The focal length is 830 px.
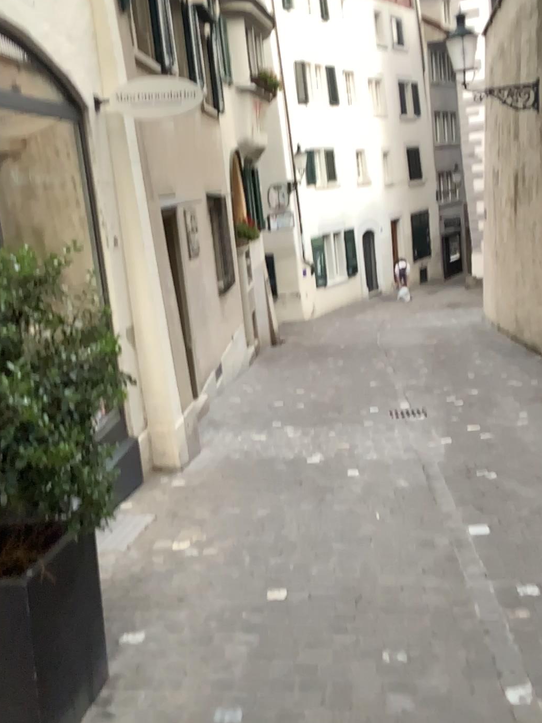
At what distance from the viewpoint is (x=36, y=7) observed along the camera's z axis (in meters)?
4.66

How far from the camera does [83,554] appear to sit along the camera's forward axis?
284cm

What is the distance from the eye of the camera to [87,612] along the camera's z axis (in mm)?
2871

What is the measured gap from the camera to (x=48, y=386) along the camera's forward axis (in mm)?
2537

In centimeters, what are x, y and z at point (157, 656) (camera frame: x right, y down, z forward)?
(-44, 114, 324)

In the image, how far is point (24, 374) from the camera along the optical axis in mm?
2461

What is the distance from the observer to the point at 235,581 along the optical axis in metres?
3.94

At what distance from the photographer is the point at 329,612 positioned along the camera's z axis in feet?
11.7

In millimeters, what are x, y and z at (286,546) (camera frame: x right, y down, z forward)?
(81, 967, 4389)

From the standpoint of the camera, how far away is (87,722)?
2.79 m

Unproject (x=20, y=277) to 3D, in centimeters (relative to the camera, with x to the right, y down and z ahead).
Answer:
(-77, -26, 253)

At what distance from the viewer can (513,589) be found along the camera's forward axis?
369 centimetres

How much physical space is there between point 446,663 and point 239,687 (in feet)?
2.49
